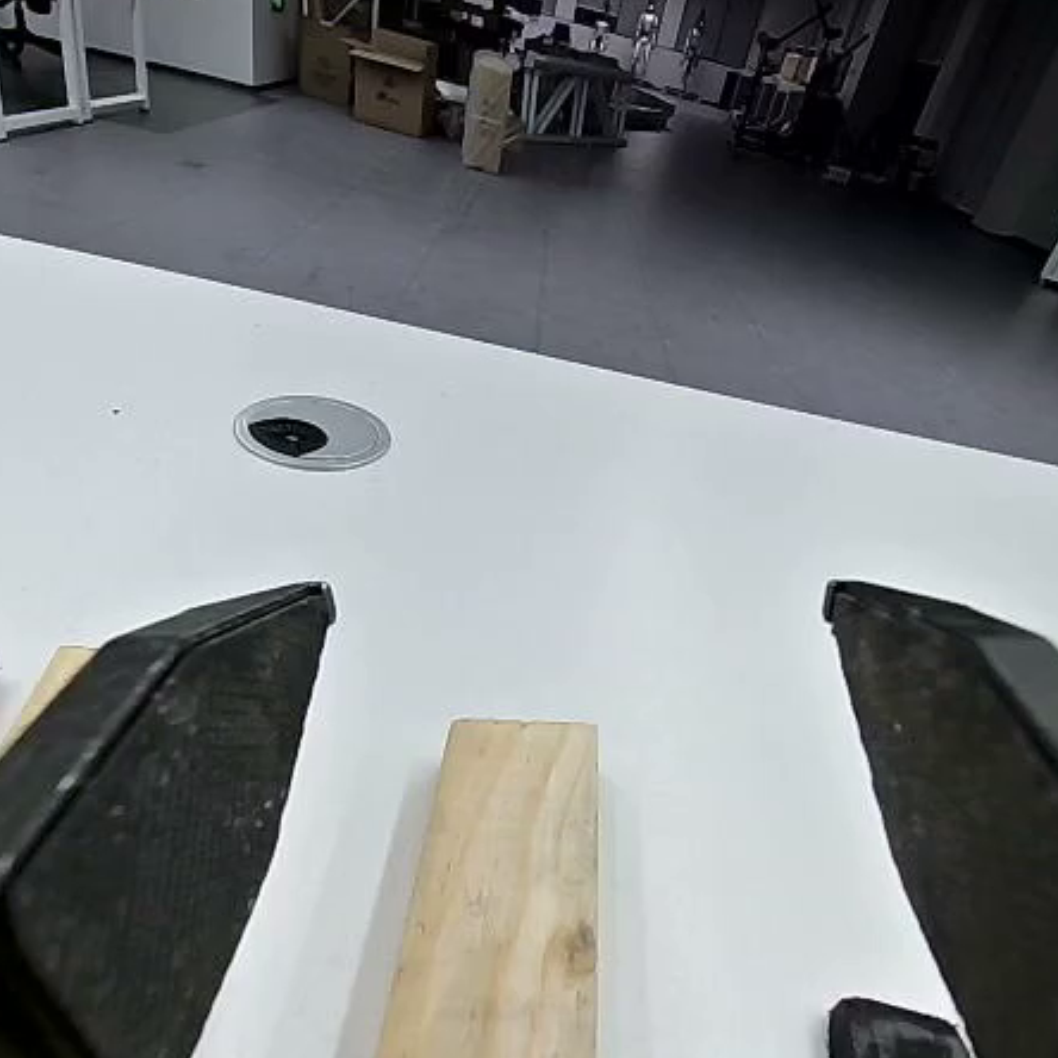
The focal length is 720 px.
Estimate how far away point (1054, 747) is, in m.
0.059
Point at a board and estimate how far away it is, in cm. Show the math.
Position in the image: (494, 985)
Edge pixels: (411, 904), (596, 904)
Size in the image = 596 - 411 = 185 px
Physical size ≈ 3.5 cm
Depth = focal length · physical size / size in the image = 720 · 3.5 / 185 = 13.6 cm
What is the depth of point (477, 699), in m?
0.206
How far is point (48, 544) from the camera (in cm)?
22.2
